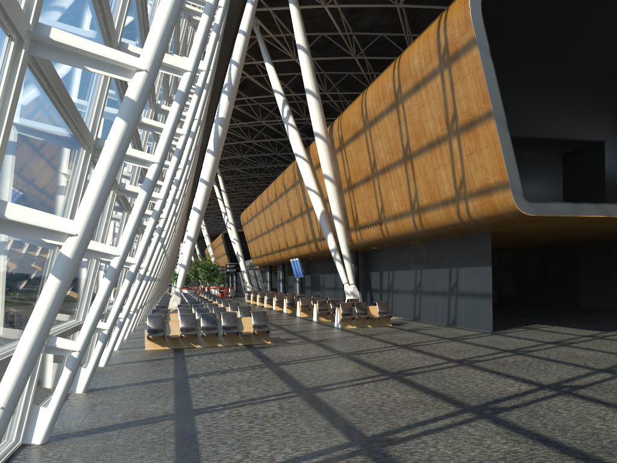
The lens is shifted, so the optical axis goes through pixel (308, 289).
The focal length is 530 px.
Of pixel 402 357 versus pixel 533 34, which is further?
pixel 533 34

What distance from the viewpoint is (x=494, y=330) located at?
652 inches

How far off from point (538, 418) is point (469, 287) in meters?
11.3

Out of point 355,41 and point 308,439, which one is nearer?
point 308,439

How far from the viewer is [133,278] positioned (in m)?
8.52

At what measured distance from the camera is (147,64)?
11.0 feet

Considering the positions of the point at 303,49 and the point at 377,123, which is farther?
the point at 303,49

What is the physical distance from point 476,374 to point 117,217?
7051 millimetres

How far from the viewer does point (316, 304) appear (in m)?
21.3

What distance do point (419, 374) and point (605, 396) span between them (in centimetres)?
291

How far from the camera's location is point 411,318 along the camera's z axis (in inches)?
845

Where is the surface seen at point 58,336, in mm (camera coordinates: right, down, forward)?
(-3017, 566, 6417)

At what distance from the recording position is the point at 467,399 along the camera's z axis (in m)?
7.37

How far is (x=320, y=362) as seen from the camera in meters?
11.0

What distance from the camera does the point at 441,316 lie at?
19045 mm

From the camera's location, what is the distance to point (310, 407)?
712 cm

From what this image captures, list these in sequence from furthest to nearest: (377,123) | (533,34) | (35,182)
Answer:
(377,123) → (533,34) → (35,182)

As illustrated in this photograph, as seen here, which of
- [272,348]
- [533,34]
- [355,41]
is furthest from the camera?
[355,41]

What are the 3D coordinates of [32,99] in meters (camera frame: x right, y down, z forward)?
(-1.96, -1.35, 3.78)

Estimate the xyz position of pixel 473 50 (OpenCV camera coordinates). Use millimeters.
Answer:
(3671, -5319, 11834)

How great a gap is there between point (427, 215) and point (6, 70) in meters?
13.8

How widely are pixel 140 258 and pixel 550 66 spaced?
50.2 ft

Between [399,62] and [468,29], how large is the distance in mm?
3586
